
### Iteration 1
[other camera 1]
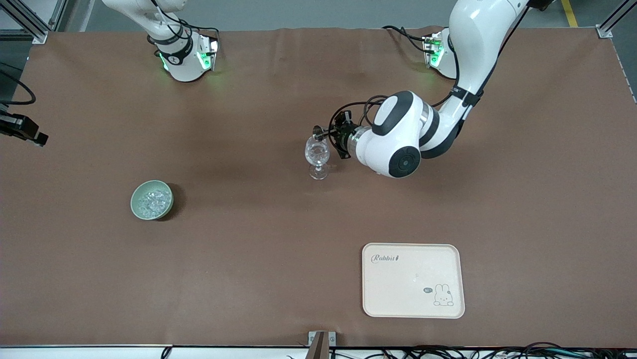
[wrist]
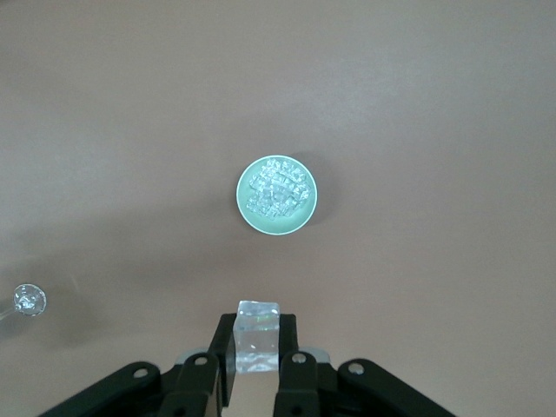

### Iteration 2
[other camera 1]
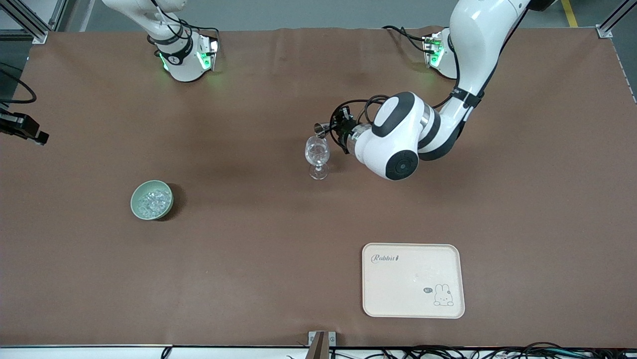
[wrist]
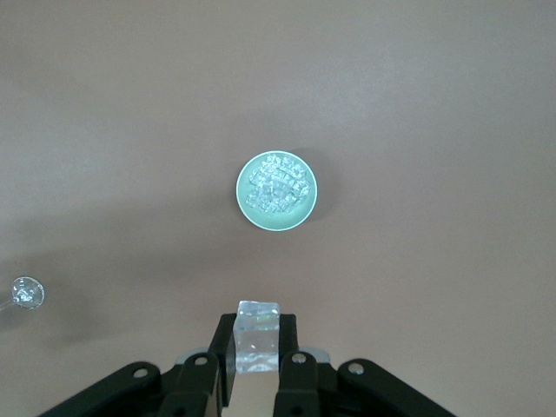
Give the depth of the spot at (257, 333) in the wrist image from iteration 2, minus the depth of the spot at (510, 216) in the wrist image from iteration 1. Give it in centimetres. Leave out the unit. -45.2
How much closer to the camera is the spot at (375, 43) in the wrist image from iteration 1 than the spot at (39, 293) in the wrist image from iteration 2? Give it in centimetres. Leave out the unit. 12.7
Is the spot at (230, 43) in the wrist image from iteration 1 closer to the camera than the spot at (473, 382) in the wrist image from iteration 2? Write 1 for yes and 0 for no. 1
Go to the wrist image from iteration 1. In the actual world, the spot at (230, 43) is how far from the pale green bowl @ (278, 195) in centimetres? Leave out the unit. 27.3
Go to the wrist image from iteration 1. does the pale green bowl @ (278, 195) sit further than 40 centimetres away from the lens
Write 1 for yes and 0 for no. 1
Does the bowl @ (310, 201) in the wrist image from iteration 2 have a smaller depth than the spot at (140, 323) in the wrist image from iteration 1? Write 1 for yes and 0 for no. 1
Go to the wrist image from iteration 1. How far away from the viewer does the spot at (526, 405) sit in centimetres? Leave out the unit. 67.3
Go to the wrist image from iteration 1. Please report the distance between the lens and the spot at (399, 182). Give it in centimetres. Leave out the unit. 59.9
